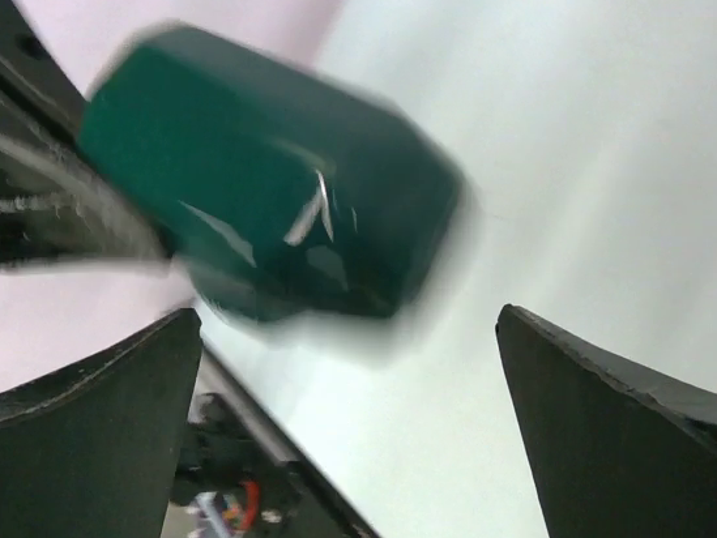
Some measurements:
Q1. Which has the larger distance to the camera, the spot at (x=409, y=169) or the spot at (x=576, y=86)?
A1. The spot at (x=576, y=86).

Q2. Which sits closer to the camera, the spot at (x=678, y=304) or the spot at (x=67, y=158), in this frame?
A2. The spot at (x=67, y=158).

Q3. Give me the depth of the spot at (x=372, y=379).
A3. 52.2 cm.

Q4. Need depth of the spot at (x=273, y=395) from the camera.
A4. 61.0 cm.

